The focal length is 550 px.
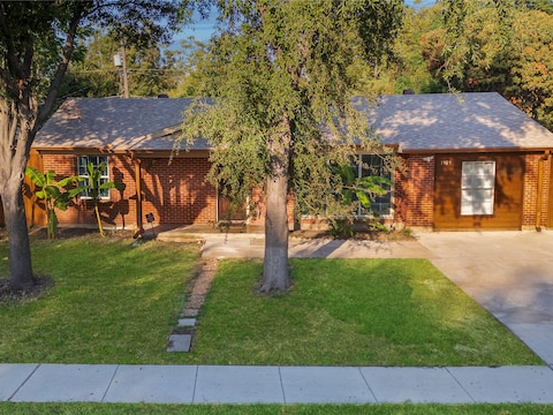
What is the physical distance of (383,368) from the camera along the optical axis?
735 centimetres

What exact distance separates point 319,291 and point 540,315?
3.94m

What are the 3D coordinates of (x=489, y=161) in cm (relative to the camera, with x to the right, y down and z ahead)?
(631, -135, 1597)

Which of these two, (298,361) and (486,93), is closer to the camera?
(298,361)

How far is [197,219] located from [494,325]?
33.7 feet

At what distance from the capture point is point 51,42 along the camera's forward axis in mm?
12040

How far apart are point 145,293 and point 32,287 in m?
2.17

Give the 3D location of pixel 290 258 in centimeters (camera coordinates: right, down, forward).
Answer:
(35, 122, 1305)

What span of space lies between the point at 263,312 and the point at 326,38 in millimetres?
4747

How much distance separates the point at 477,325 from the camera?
344 inches

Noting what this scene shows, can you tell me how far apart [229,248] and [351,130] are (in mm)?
5843

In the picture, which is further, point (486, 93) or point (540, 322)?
point (486, 93)

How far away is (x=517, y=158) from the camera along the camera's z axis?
15.9 metres

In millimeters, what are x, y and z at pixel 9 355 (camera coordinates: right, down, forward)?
(-3723, 2070, 7822)

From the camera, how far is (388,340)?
324 inches

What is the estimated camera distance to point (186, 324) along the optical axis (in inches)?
351

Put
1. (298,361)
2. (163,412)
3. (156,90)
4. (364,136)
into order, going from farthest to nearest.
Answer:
(156,90)
(364,136)
(298,361)
(163,412)

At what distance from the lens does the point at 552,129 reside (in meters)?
27.0

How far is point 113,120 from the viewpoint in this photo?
18209 millimetres

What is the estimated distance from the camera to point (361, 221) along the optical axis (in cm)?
1626

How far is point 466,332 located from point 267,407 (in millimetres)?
3829

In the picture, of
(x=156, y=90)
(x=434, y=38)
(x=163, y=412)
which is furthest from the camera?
(x=156, y=90)

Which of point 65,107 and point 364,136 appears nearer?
point 364,136
